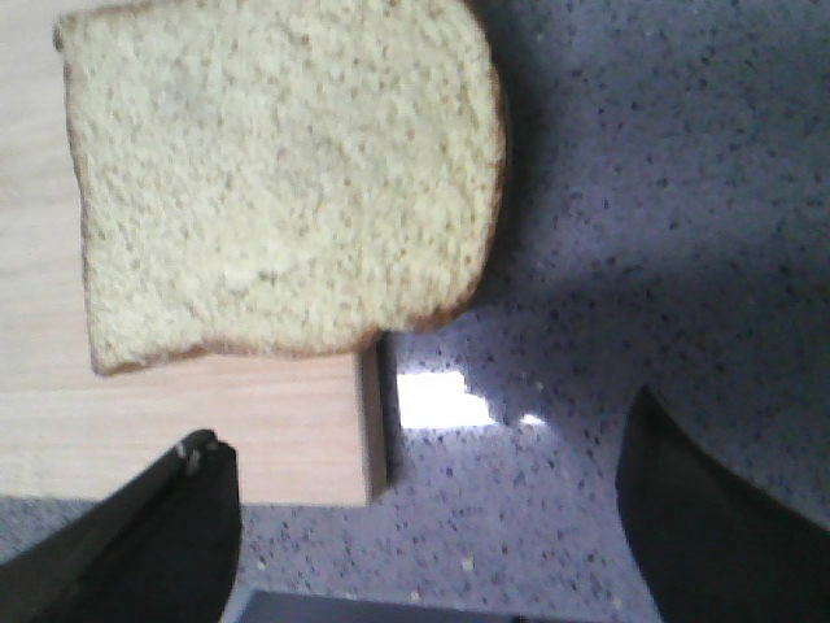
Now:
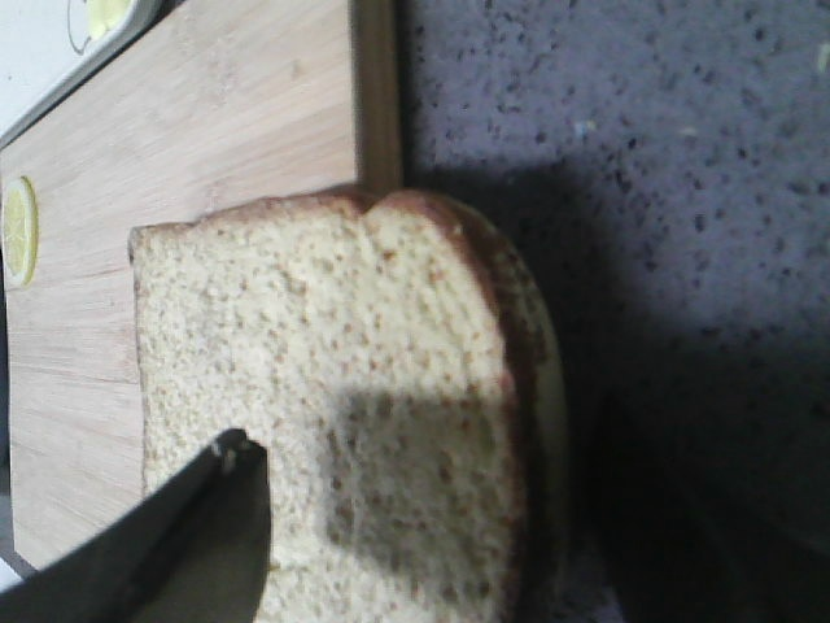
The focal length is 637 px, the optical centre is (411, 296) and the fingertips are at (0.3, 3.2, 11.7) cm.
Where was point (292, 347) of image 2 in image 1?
[297, 87]
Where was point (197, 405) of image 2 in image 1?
[171, 167]
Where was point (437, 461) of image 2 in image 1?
[438, 141]
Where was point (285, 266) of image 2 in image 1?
[287, 22]
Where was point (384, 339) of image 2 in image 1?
[392, 64]
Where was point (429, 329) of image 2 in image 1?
[431, 50]
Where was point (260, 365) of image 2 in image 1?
[259, 109]
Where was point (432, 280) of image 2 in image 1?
[433, 16]
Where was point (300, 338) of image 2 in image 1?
[306, 78]
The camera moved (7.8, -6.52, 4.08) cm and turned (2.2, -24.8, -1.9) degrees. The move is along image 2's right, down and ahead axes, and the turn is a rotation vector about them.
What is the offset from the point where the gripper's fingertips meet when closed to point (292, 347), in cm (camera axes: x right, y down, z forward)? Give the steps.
Same point in image 1: (297, 87)
Lens distortion: small
Without the rotation = (297, 87) rotated by (-2.2, 24.8, 1.9) degrees = (584, 111)
Parallax in x = 584 - 292 = 292 px
Pixels from centre = 584 - 411 = 173 px
Depth = (focal length · move right - pixels from centre · move ahead) / parallax = (637 · 7.8 - 173 · 4.08) / 292 = (4968.6 - 705.84) / 292 = 4262.76 / 292 = 14.6 cm
Right of the camera = (x - centre x) · depth / focal length = (292 - 411) · 14.6 / 637 = -2.7 cm
Down from the camera = (y - centre y) · depth / focal length = (347 - 296) · 14.6 / 637 = 1.2 cm
Offset = (right, down, depth) - fingertips = (-2.7, 1.2, 14.6) - (0.3, 3.2, 11.7) = (-3.0, -2.0, 2.9) cm
Between the fingers? no
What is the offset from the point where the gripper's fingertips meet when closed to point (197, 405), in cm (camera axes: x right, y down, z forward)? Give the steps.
Same point in image 1: (171, 167)
Lens distortion: small
Without the rotation = (171, 167) rotated by (-2.2, 24.8, 1.9) degrees = (462, 197)
Parallax in x = 462 - 197 = 265 px
Pixels from centre = 462 - 411 = 51 px
Depth = (focal length · move right - pixels from centre · move ahead) / parallax = (637 · 7.8 - 51 · 4.08) / 265 = (4968.6 - 208.08) / 265 = 4760.52 / 265 = 18.0 cm
Right of the camera = (x - centre x) · depth / focal length = (197 - 411) · 18.0 / 637 = -6.0 cm
Down from the camera = (y - centre y) · depth / focal length = (405 - 296) · 18.0 / 637 = 3.1 cm
Offset = (right, down, depth) - fingertips = (-6.0, 3.1, 18.0) - (0.3, 3.2, 11.7) = (-6.3, -0.1, 6.3) cm
Between the fingers? no
